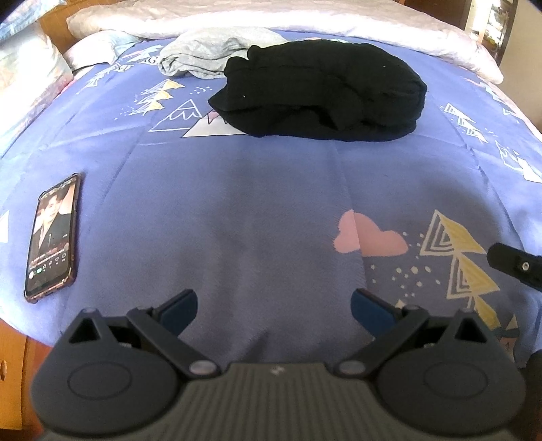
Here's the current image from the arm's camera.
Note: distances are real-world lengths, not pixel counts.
Q1. For the log: distance between the point at (101,160) and the point at (130,256)?
A1. About 0.181 m.

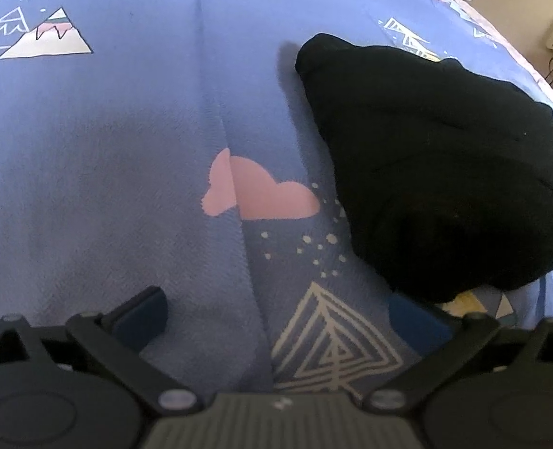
Q2. For the log: distance between the point at (266,103) and the point at (511,144)?
A2. About 0.172 m.

